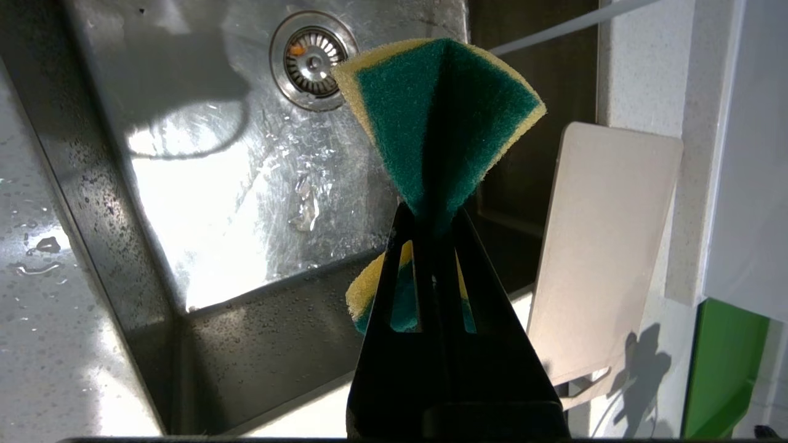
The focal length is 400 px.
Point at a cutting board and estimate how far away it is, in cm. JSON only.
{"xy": [617, 170], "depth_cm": 47.3}
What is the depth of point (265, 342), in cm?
42.9
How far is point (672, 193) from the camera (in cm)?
54.9
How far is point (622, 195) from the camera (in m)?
0.490
